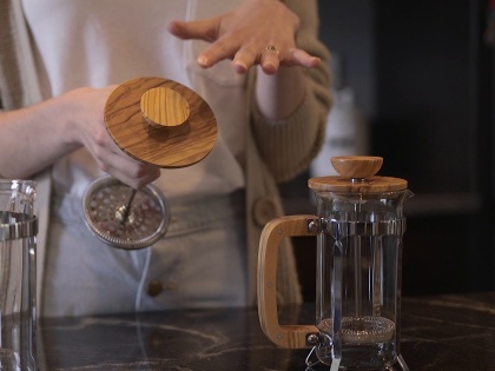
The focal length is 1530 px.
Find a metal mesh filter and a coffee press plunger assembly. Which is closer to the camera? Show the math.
Metal mesh filter: pixel (114, 213), depth ≈ 168.4 cm
Coffee press plunger assembly: pixel (152, 141), depth ≈ 142.2 cm
Depths: 142.2 < 168.4
Closer to the camera: coffee press plunger assembly
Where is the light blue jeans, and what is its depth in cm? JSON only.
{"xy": [153, 267], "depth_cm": 173.8}
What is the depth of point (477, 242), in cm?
302.2
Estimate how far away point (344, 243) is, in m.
1.42
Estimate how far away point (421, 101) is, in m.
3.17
